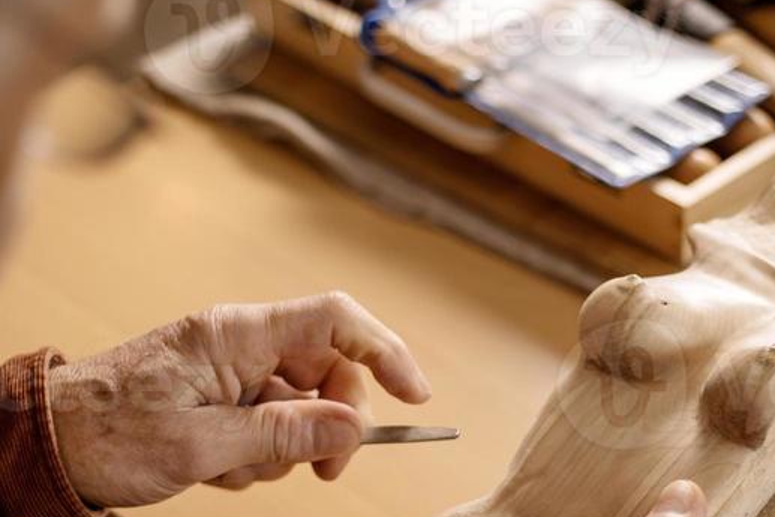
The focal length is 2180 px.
What is the distance between the camera and the small carving chisel at pixel <408, 435>?
=> Close to 34.6 in.
Taking 60 in as the threshold, is the surface at <639, 17> beyond it from the camera? True or false?
=> False
distance from camera to the surface at <735, 60>?
=> The depth is 41.4 in.
Tell me how far into the scene the surface at <588, 12> sits, measured from the camera.
=> Maybe 42.9 in.
Can you measure the surface at <639, 17> to the small carving chisel at pixel <408, 435>?
=> Approximately 12.5 in.
